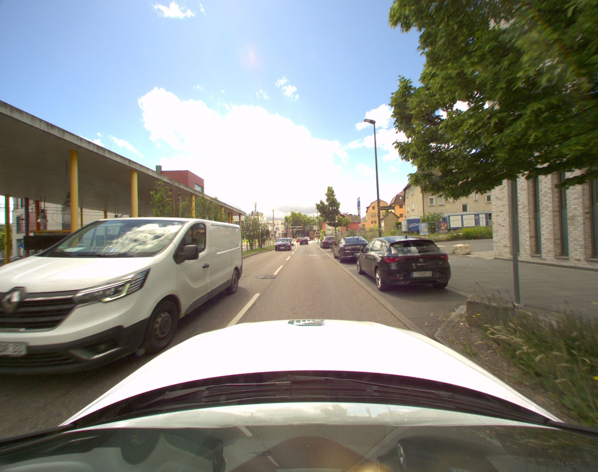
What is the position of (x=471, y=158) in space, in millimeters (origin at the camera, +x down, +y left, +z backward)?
(-866, -1946, -2582)

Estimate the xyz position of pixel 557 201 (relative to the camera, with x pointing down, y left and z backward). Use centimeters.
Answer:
(-119, -919, -807)

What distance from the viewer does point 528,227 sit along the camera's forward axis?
8.98 meters

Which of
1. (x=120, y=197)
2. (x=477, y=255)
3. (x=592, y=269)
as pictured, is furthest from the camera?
(x=120, y=197)

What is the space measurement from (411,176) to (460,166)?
1013 mm

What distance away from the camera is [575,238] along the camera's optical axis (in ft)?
24.2

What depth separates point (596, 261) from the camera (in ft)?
22.5

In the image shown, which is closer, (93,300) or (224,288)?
(93,300)

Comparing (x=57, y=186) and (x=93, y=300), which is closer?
(x=93, y=300)

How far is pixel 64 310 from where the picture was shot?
2.60m

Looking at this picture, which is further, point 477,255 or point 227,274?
point 477,255

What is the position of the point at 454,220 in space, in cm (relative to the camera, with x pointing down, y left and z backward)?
(-213, -2303, -3405)

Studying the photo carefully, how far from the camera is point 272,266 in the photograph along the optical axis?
11.4 m

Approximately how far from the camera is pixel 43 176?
12234mm

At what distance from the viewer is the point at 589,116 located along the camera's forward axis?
5.36 feet

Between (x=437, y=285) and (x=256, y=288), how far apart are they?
5.05 meters

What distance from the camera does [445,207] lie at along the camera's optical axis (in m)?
37.6

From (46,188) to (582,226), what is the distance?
2687 centimetres

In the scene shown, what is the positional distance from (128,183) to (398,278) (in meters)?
16.4

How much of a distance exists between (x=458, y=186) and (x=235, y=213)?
89.9ft

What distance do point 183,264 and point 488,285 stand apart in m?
7.20

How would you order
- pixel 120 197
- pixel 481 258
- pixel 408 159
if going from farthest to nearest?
pixel 120 197
pixel 481 258
pixel 408 159

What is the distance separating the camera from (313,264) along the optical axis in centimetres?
1246
